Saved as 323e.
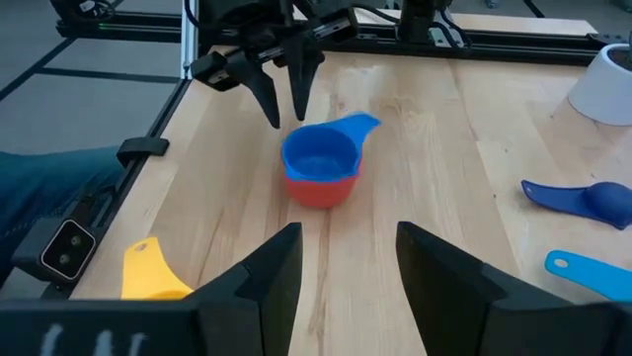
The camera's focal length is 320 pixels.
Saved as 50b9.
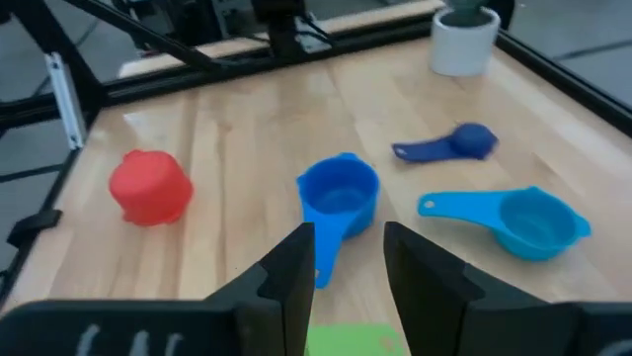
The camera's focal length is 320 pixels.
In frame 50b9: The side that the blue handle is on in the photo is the right.
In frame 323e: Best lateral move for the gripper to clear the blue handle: left.
